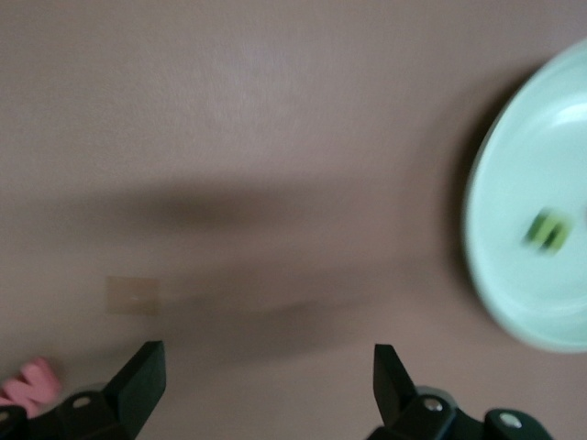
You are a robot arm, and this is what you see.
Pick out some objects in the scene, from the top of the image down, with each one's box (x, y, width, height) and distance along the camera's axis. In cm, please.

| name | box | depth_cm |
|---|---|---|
| mint green plate | [464, 40, 123, 312] | 22.9 |
| pink foam letter | [0, 358, 61, 60] | 20.6 |

